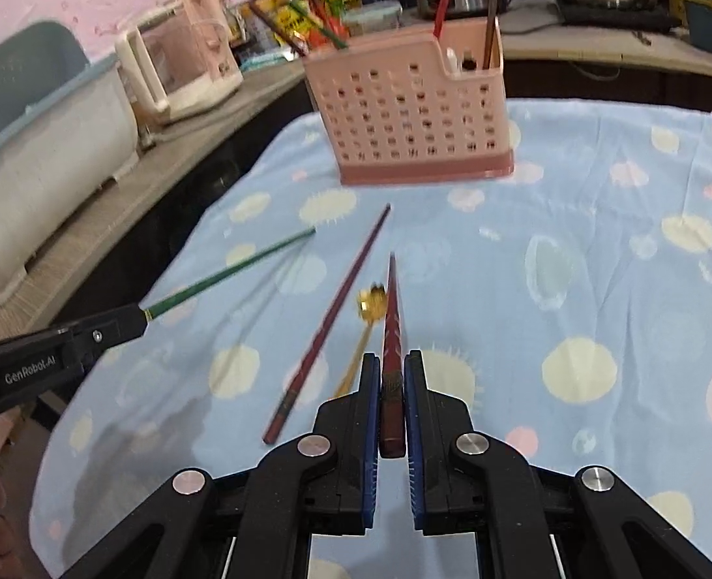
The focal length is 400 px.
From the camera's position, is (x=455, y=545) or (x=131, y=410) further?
(x=131, y=410)

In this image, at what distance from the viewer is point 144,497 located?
22.4cm

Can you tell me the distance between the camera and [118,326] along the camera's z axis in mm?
185

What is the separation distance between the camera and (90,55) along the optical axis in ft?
1.97

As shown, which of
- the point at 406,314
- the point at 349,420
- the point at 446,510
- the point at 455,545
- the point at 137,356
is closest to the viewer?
the point at 446,510

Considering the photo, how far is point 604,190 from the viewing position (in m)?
0.30

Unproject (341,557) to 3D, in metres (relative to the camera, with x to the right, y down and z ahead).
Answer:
(-0.010, 0.137, 0.175)

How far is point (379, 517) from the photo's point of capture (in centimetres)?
18.6

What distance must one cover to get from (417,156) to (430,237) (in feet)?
0.32

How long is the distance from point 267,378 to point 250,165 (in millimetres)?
616

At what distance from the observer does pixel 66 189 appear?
17.14 inches

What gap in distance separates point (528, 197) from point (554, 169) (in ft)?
0.18

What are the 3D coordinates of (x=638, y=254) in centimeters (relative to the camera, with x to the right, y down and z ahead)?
(20.6, -2.4, 24.3)

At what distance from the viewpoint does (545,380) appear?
0.692 ft

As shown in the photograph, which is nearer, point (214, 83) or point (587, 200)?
point (587, 200)

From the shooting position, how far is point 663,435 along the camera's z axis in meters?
0.16

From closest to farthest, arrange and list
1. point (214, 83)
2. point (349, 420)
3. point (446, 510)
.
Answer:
1. point (446, 510)
2. point (349, 420)
3. point (214, 83)

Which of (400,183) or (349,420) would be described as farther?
(400,183)

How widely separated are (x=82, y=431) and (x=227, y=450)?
0.537 feet

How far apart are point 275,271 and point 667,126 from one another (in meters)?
0.44

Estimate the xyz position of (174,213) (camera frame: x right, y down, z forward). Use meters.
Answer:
(-0.366, -0.146, 0.743)

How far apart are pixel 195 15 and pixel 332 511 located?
2.925 ft

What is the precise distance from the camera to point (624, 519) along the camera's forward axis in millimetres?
49
